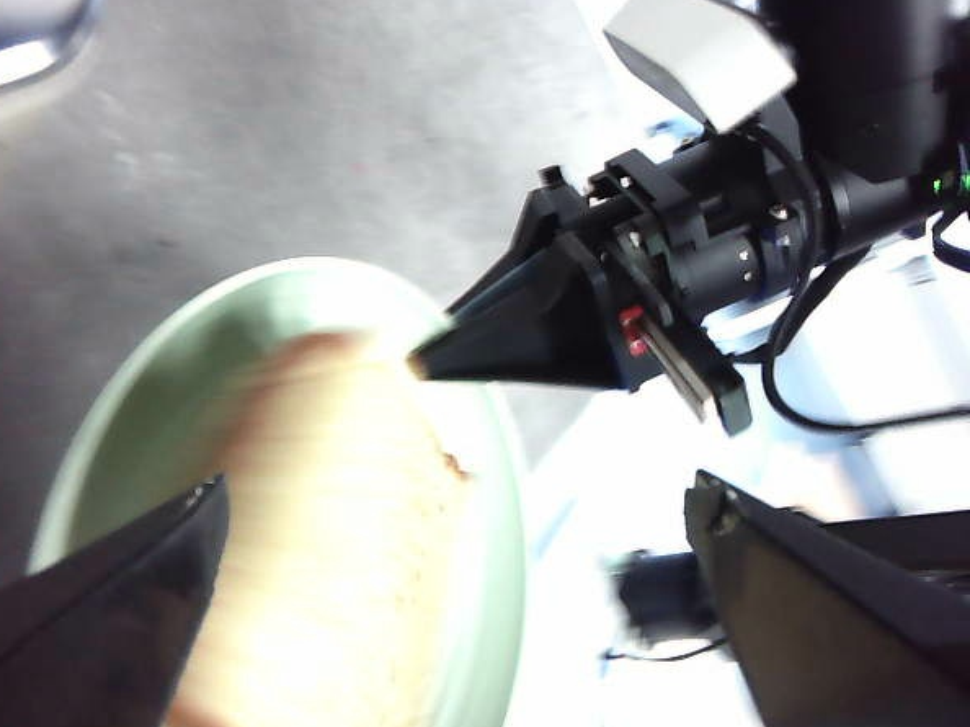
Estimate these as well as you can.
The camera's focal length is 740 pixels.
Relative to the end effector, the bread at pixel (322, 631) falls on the left.
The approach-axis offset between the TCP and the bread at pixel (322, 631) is 2.6 inches.
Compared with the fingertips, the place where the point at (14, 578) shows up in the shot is lower.
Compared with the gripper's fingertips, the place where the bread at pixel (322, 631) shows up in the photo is lower.
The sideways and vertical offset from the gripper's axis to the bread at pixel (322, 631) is 1.6 inches left and 3.5 inches down.
